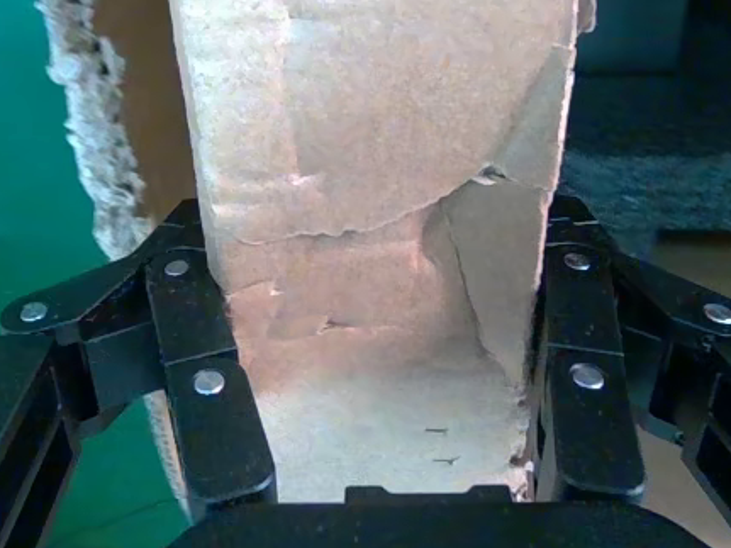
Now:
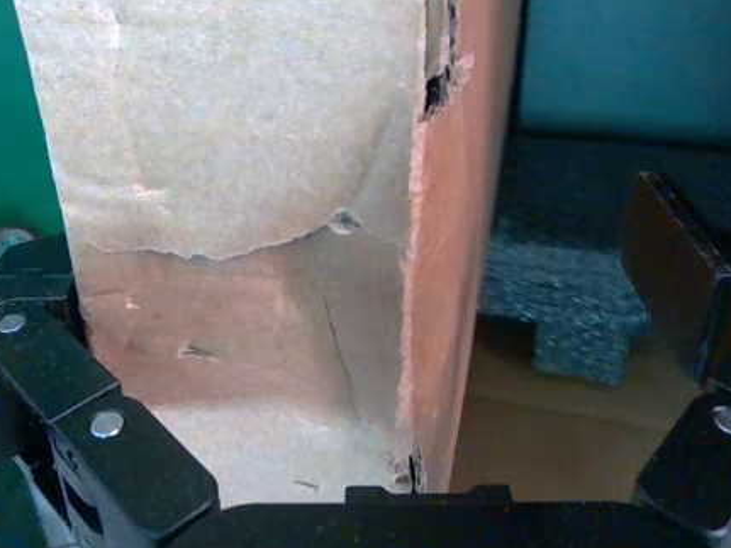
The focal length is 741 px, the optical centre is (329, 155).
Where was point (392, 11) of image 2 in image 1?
moved
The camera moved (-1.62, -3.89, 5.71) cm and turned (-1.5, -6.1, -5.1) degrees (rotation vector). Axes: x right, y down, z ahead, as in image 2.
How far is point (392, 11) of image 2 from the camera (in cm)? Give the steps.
In image 1: it moved, so can't triangulate
Depth: about 9.5 cm
